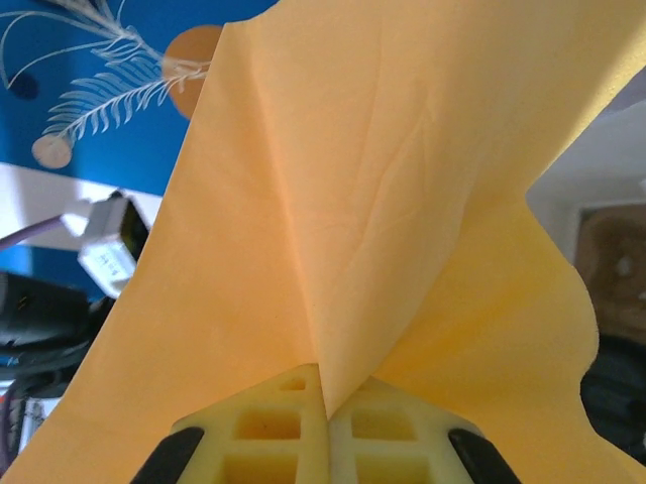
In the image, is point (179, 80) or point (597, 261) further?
point (179, 80)

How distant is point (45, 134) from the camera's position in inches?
22.53

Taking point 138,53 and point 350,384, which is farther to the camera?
point 138,53

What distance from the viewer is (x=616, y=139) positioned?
39.8 centimetres

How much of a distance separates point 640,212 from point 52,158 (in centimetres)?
74.3

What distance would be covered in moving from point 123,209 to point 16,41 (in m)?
0.449

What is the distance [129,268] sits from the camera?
0.248 metres

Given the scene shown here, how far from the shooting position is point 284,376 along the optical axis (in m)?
0.082

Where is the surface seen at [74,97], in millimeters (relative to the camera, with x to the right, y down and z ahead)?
(-360, -211, 573)

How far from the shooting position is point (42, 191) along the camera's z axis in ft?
1.955

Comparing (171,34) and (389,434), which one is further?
(171,34)

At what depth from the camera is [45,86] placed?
21.70 inches

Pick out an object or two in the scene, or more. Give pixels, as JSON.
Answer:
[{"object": "napkin", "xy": [385, 201]}]

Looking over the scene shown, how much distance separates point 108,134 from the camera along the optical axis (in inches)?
24.25

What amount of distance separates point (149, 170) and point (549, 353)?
0.674 metres

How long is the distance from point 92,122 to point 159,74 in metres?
0.128

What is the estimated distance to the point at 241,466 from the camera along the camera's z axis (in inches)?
2.35

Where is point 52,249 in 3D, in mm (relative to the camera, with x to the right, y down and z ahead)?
(-444, 12, 651)
